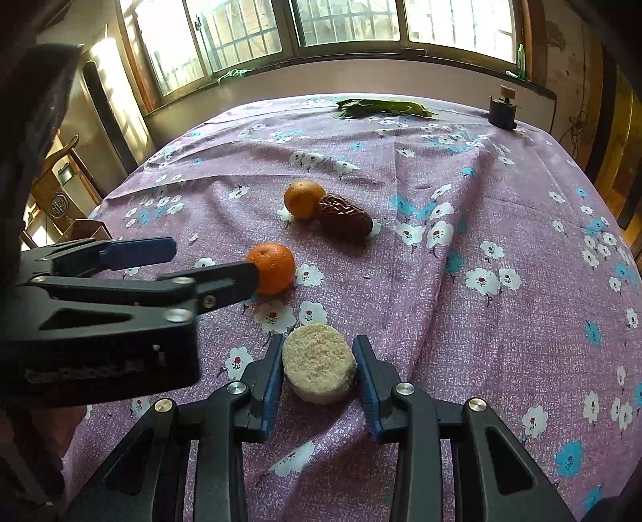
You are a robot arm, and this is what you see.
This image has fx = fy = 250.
To reach the beige round chunk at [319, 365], does the purple flowered cloth at [493, 280] need to go left or right, judging by the image?
A) right B) left
B) left
Does the beige round chunk span more than 1.4 cm in width?
A) Yes B) No
A) Yes
Take the beige round chunk as the reference point: in the frame, is the purple flowered cloth at [493, 280] up or down from it?
A) up B) down
A) up
